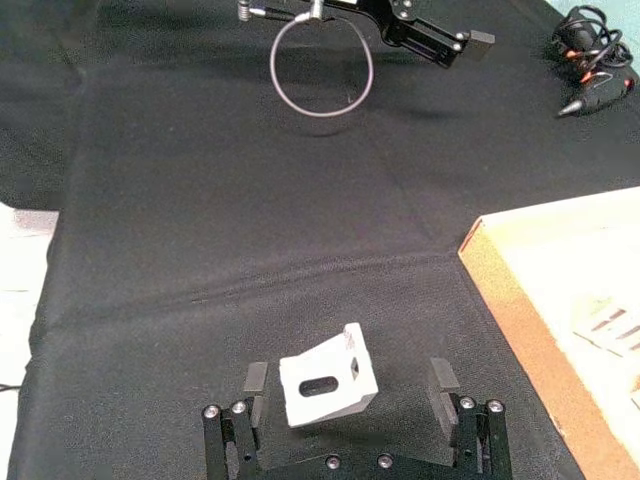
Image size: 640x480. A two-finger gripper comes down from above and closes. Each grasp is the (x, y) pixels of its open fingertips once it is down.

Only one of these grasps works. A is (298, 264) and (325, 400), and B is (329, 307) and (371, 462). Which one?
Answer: B

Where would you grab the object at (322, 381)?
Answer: [[293, 323], [385, 443]]

